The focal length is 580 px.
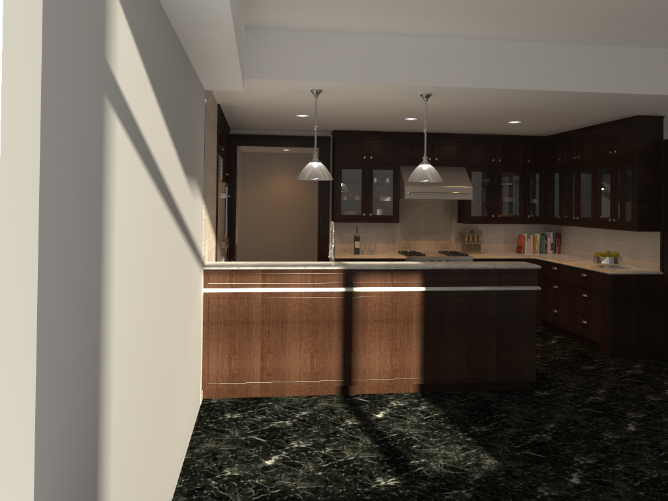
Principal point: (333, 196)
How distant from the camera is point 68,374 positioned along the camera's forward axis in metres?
1.39

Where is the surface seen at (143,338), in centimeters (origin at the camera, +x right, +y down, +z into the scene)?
(-75, 56, 228)

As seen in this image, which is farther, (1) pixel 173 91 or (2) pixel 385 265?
(2) pixel 385 265

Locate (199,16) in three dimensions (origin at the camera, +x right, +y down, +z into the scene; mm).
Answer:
(-638, -854, 2741)

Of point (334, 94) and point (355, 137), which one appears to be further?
point (355, 137)

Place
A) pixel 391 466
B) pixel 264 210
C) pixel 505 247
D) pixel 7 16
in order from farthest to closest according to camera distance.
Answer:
pixel 264 210 > pixel 505 247 > pixel 391 466 > pixel 7 16

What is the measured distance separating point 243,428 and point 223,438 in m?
0.20

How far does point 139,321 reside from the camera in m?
2.20

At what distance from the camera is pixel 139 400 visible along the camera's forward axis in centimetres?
222

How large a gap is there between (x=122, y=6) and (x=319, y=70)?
9.45 ft

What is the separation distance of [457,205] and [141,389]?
6.61m

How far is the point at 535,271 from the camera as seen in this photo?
196 inches

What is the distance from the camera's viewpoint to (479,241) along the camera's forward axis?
8234 millimetres

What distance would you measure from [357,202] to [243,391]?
3.62m

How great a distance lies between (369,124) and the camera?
718 centimetres

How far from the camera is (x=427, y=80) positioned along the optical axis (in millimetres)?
4788

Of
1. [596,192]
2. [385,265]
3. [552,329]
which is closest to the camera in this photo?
[385,265]

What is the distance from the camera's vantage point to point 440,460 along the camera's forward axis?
3.62 meters

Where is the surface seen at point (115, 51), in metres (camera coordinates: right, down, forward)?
(-0.68, -0.45, 1.80)

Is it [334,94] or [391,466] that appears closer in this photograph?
[391,466]

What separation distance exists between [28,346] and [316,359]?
4.00 meters

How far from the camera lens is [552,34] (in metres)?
4.69

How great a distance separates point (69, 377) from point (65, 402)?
6 centimetres
